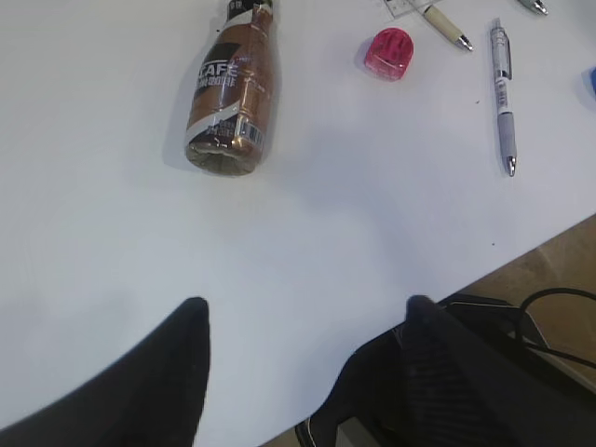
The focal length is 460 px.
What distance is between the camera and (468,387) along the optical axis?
0.081 meters

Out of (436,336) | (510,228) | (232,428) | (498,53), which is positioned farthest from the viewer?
(498,53)

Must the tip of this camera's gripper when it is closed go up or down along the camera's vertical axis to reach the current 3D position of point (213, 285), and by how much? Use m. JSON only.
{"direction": "down", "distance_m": 0.028}

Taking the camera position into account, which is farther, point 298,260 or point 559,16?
point 559,16

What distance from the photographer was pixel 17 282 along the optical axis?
344 mm

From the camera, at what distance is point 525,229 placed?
379mm

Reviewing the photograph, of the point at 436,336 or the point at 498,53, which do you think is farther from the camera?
the point at 498,53

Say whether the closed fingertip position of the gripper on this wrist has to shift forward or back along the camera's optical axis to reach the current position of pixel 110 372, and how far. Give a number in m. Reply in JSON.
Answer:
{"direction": "back", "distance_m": 0.038}

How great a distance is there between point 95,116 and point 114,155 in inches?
1.46

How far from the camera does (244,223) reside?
36.6 cm

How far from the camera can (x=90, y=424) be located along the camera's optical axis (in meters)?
0.066

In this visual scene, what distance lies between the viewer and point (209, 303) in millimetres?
350

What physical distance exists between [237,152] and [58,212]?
0.154 meters

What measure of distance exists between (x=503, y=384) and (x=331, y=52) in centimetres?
36.7

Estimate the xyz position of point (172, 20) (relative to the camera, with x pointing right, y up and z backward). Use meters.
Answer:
(-0.110, 0.165, -0.404)

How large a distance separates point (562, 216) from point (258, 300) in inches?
10.23

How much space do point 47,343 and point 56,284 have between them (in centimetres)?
4.2

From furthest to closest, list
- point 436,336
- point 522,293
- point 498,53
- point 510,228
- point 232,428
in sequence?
point 522,293 → point 498,53 → point 510,228 → point 232,428 → point 436,336

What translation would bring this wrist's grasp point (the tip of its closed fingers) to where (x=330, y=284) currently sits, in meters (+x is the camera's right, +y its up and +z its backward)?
(0.022, -0.028, -0.239)

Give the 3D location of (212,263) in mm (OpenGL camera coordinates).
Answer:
(-67, -43, -357)

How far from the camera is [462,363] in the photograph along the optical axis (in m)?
0.086

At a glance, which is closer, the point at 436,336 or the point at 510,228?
the point at 436,336

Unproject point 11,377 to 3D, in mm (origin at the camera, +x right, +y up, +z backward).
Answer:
(-204, -120, -329)

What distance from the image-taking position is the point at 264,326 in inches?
13.73

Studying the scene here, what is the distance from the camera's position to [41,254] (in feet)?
1.149

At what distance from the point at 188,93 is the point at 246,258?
0.488 ft

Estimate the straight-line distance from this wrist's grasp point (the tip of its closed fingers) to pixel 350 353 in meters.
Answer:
0.244
